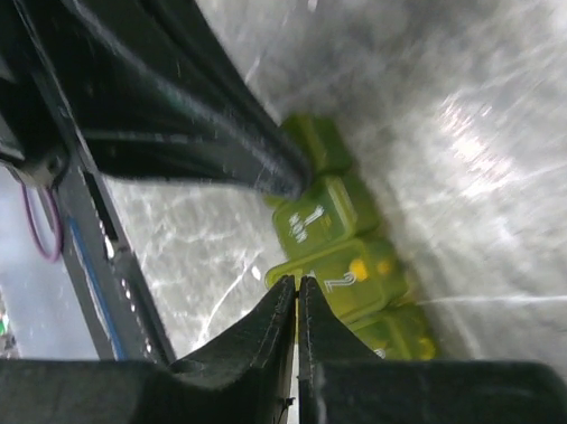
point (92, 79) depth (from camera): 5.9 in
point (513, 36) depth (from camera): 5.5 in
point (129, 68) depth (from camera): 5.8 in
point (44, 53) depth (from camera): 5.2 in
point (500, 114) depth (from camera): 5.7 in
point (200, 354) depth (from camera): 3.3 in
